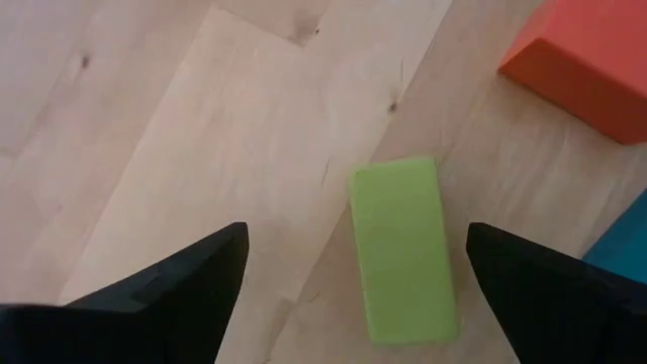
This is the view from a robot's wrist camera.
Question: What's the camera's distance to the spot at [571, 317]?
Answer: 0.067 m.

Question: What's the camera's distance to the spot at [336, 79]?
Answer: 0.141 m.

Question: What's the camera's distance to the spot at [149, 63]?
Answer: 0.145 m.

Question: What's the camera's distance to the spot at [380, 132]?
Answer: 0.139 m.

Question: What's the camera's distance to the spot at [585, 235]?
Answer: 0.134 m.

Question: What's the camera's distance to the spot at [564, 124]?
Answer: 0.135 m.

